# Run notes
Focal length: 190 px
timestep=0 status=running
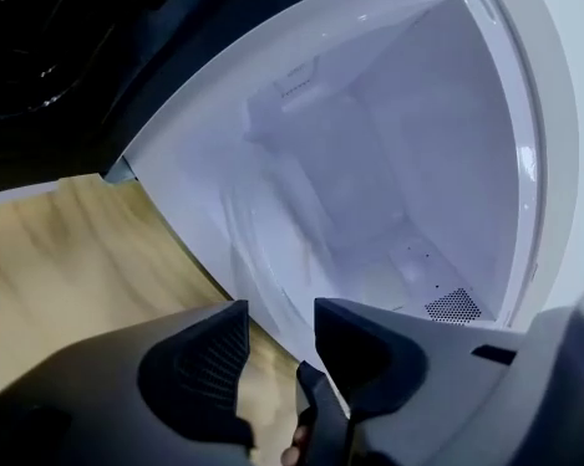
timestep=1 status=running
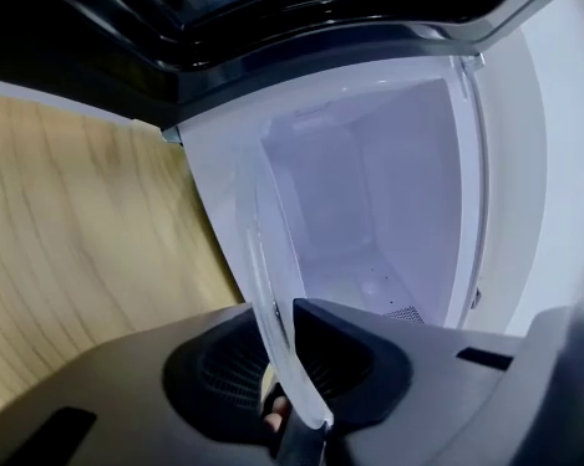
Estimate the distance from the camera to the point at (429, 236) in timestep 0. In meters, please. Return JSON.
{"estimate_m": 0.331}
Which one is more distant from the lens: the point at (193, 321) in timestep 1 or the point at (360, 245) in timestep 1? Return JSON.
{"estimate": "point at (360, 245) in timestep 1"}
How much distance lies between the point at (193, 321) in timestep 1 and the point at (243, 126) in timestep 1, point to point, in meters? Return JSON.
{"estimate_m": 0.123}
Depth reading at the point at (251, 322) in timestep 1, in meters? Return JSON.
{"estimate_m": 0.089}
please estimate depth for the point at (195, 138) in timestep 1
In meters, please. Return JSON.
{"estimate_m": 0.117}
